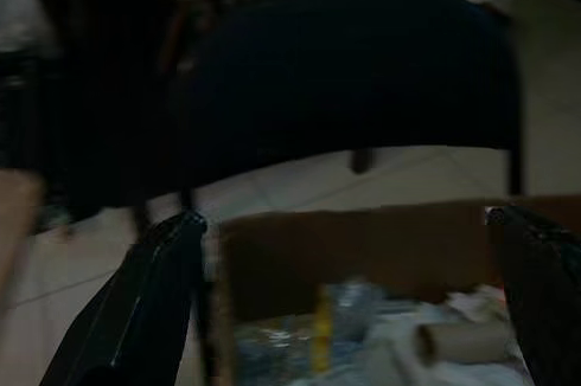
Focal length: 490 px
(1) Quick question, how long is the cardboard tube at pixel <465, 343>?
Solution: Around 0.087 metres.
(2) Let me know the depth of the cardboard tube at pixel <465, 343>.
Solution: Around 0.458 metres.
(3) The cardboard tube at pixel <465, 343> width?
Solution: Around 0.035 metres.
